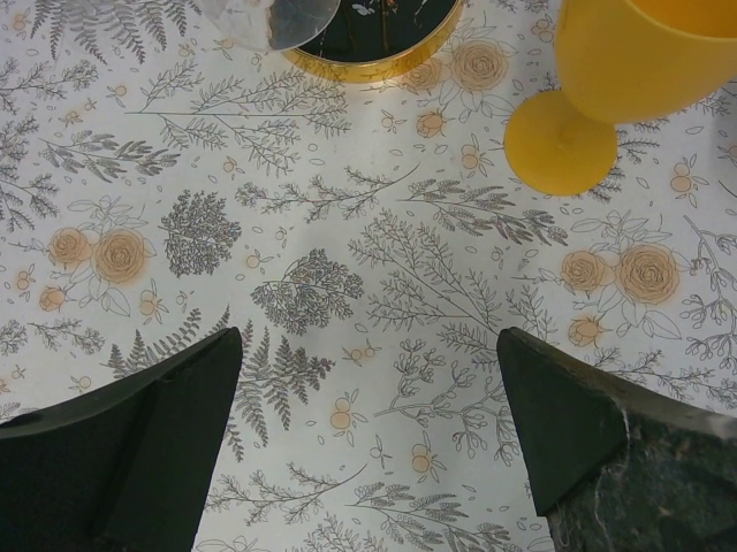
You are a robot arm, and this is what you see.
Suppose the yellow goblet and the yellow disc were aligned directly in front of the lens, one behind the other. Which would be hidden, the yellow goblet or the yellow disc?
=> The yellow disc
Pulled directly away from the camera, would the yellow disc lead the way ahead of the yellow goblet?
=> Yes
